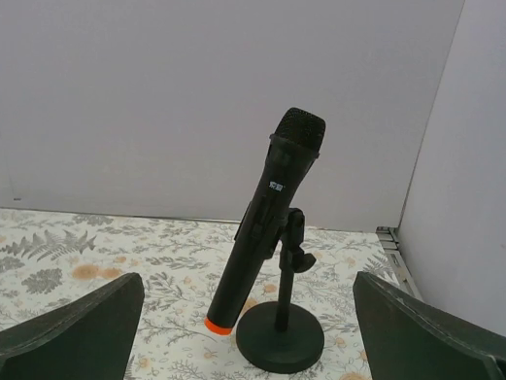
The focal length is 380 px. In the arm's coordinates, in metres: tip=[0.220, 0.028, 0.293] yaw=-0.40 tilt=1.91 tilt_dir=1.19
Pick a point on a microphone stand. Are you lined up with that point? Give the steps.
Microphone stand: at (280, 336)
Going straight down, the gripper lands: below the picture
Error right in the picture ≈ 0.050 m
Error up in the picture ≈ 0.230 m
Picture right, in the arm's axes = (cos(yaw), sin(yaw)) = (cos(-0.40), sin(-0.40)) = (0.921, -0.389)
Picture up, in the arm's axes = (-sin(yaw), cos(yaw)) = (0.389, 0.921)
Move = error right × picture right + error up × picture up = 0.050 × (0.921, -0.389) + 0.230 × (0.389, 0.921) = (0.136, 0.192) m
New position = tip + move = (0.220, 0.028) + (0.136, 0.192) = (0.356, 0.220) m
Distance to move = √(0.136² + 0.192²) = 0.235 m
Lined up (within 0.02 m)? 0.235 ≥ 0.02, so no
